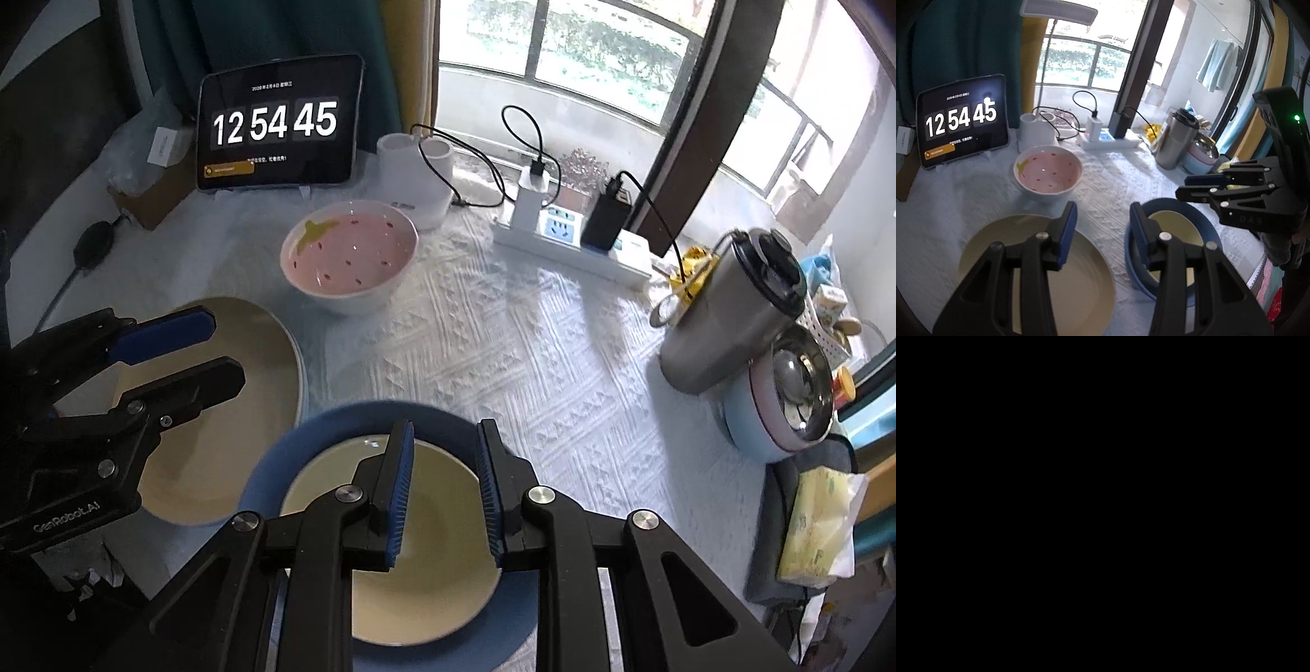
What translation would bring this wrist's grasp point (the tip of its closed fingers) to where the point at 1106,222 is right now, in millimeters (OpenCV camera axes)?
(8, 63, 136)

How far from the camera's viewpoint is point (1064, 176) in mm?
304

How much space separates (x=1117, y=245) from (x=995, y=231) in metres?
0.19

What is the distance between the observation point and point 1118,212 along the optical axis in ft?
0.95

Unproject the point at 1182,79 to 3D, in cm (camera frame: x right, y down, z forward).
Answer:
(117.6, -128.5, 184.6)

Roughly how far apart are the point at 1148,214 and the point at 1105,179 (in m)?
0.16

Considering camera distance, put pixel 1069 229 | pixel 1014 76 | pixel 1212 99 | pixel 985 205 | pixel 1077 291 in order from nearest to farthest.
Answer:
1. pixel 1069 229
2. pixel 1077 291
3. pixel 985 205
4. pixel 1014 76
5. pixel 1212 99

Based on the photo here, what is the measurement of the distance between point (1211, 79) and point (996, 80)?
1.91 m

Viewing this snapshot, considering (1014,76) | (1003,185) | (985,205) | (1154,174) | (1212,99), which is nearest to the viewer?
(985,205)

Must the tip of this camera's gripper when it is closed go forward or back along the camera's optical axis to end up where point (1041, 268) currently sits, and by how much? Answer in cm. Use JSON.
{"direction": "back", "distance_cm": 7.3}

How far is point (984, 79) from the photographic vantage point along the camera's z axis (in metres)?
0.24

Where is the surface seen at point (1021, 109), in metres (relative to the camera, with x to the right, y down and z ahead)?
(-0.211, -0.150, 0.356)

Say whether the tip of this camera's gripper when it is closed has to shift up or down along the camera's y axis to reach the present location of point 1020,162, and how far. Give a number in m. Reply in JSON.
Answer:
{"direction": "up", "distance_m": 0.042}

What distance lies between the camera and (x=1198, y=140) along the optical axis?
1.421 feet

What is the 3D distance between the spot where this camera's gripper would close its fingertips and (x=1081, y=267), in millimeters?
115

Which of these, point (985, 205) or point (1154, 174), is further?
point (1154, 174)

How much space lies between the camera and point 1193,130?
13.58 inches

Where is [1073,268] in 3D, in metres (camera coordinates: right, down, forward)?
(-0.039, 0.138, 0.179)

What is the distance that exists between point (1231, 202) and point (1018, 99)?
43.7 centimetres

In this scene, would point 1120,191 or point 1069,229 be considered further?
point 1120,191

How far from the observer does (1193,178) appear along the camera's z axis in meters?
0.17

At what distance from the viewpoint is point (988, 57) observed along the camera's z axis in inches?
8.59

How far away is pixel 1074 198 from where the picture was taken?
28.8 cm

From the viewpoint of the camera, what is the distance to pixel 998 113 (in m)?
0.29

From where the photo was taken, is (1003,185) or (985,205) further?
(1003,185)

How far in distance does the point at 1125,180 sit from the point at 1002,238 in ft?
0.91

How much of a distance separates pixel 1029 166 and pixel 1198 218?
0.31 metres
